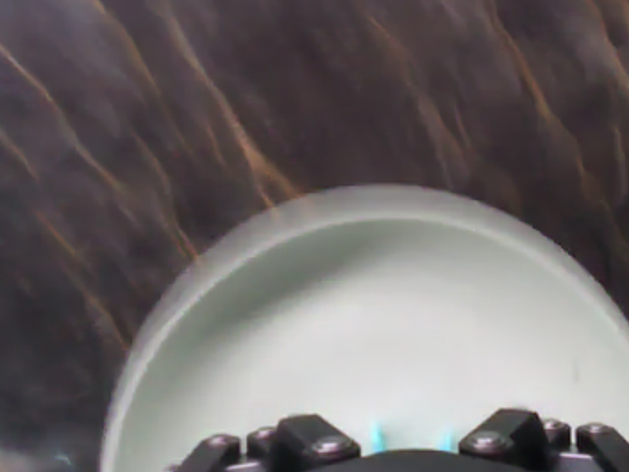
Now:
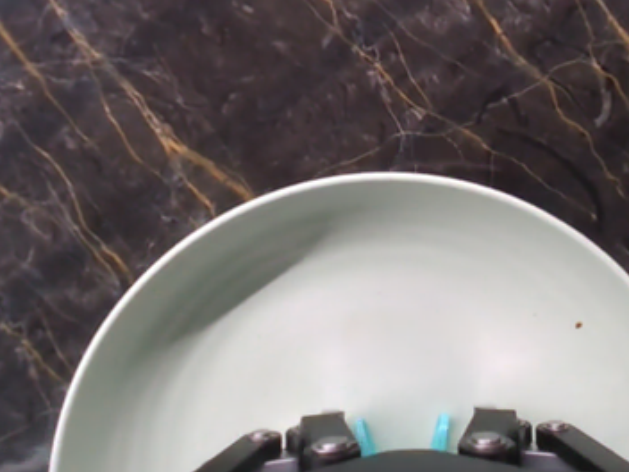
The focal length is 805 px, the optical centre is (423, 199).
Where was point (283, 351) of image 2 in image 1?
[317, 352]
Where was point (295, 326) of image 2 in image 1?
[331, 332]
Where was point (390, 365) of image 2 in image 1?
[406, 380]
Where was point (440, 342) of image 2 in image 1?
[452, 367]
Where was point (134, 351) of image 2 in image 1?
[196, 329]
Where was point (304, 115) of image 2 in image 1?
[369, 155]
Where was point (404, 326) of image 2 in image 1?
[424, 348]
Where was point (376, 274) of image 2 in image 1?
[407, 299]
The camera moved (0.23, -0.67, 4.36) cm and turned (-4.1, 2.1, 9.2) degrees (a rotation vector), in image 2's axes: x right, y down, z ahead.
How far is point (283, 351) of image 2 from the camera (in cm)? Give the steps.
Same point in image 1: (317, 352)
Lens distortion: small
Corrected for the turn = (317, 352) rotated by (4.1, -2.1, -9.2) degrees = (309, 311)
Parallax in y = 311 − 351 = -40 px
Pixels from centre = 311 − 199 = 112 px
Depth = (focal length × move down − pixels from centre × move ahead) ÷ parallax = (805 × (-0.67) − 112 × 4.36) ÷ (-40) = (-539.35 − 488.32) ÷ (-40) = -1027.67 ÷ (-40) = 25.7 cm
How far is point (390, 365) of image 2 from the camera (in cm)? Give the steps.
Same point in image 1: (406, 380)
Lens distortion: small
Corrected for the turn = (406, 380) rotated by (4.1, -2.1, -9.2) degrees = (401, 323)
Parallax in y = 323 − 365 = -42 px
Pixels from centre = 323 − 199 = 124 px
Depth = (focal length × move down − pixels from centre × move ahead) ÷ parallax = (805 × (-0.67) − 124 × 4.36) ÷ (-42) = (-539.35 − 540.64) ÷ (-42) = -1079.99 ÷ (-42) = 25.7 cm
